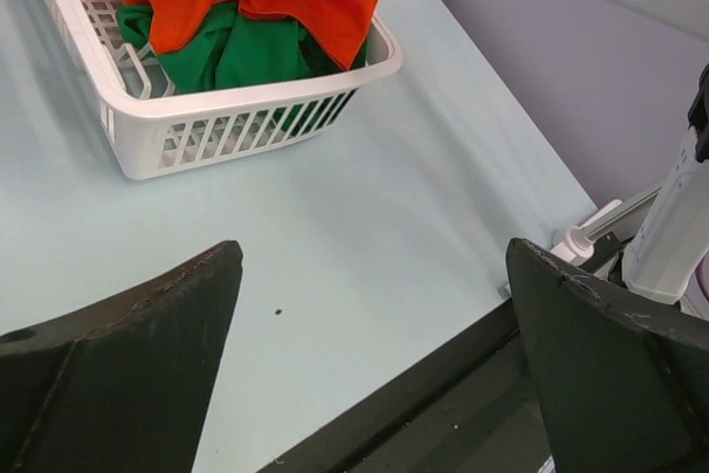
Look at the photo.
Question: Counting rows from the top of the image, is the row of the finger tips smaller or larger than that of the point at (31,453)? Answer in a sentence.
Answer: The row number is smaller for the finger tips.

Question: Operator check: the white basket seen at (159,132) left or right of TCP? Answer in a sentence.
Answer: With respect to the fingers, the white basket seen at (159,132) is located on the left.

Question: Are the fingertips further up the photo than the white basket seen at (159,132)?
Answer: No.

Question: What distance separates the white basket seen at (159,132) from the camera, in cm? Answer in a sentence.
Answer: In this image, the depth of the white basket seen at (159,132) is roughly 36.6 cm.

